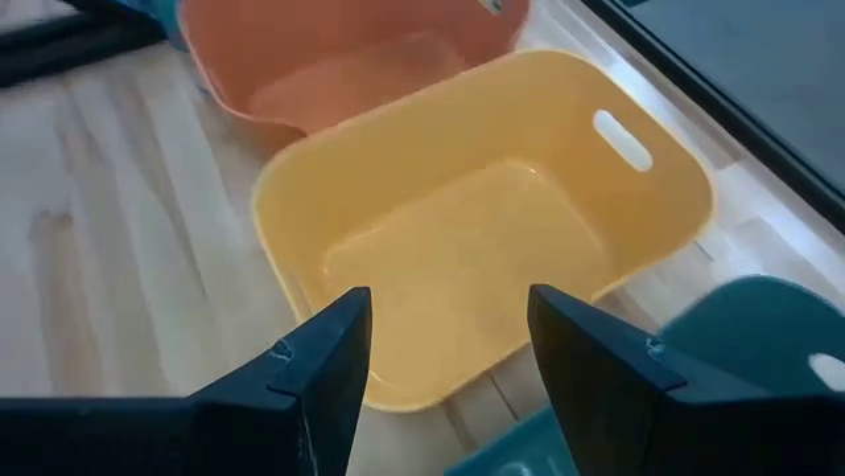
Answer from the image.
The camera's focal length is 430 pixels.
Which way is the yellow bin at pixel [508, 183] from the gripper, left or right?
Right
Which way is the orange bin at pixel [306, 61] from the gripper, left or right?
Left
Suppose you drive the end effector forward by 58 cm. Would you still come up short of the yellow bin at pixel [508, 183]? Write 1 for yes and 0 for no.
0
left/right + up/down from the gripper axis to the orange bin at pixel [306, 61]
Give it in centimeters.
Left 13.5 cm and up 6.9 cm
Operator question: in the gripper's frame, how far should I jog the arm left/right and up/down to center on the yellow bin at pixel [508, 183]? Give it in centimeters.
Right 7.4 cm and down 4.2 cm
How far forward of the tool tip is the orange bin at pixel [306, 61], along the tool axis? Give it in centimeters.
41.1 cm
